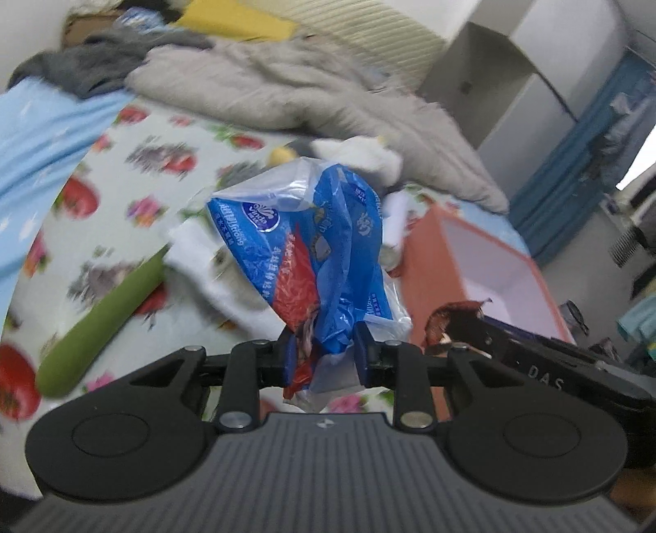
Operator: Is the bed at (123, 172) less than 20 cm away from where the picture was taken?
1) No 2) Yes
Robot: 1
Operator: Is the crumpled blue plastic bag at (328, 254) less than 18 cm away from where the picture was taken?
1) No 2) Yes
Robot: 2
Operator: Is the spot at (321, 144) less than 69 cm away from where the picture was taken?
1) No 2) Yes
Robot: 2
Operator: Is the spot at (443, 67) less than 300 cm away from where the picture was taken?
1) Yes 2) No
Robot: 1
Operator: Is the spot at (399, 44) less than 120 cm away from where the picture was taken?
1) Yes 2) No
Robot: 2
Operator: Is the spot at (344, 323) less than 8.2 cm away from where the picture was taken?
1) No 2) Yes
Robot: 1
